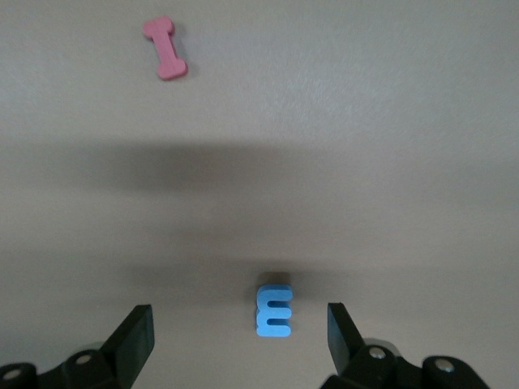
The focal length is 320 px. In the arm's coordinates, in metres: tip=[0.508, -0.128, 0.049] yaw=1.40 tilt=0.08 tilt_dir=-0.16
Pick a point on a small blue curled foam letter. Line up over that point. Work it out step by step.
Small blue curled foam letter: pixel (274, 311)
Going straight down, the gripper lands at: (244, 267)
Offset right in the picture ≈ 0.020 m
Offset up in the picture ≈ -0.027 m
Picture right, in the arm's axes = (cos(yaw), sin(yaw)) = (cos(1.40), sin(1.40)) = (0.170, 0.985)
Picture up, in the arm's axes = (-sin(yaw), cos(yaw)) = (-0.985, 0.170)
Move = offset right × picture right + offset up × picture up = 0.020 × (0.170, 0.985) + (-0.027) × (-0.985, 0.170) = (0.030, 0.015) m
Goal = tip + move = (0.508, -0.128) + (0.030, 0.015) = (0.538, -0.113) m
Length of the move = √(0.030² + 0.015²) = 0.034 m
Lined up before the move (within 0.02 m)? 0.034 ≥ 0.02, so no
